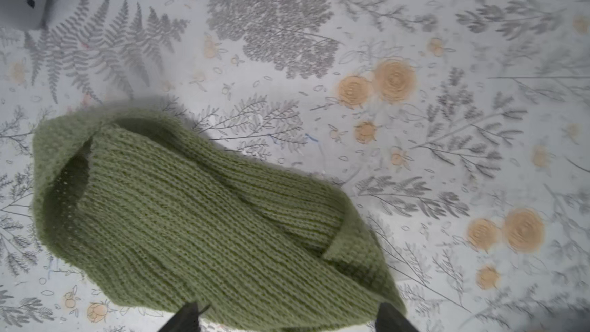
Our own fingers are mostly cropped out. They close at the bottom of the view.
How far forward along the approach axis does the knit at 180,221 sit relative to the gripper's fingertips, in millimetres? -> 98 millimeters along the approach axis.
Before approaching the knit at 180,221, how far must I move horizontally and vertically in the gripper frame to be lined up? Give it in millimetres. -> Shift 92 millimeters to the left and 25 millimeters down.
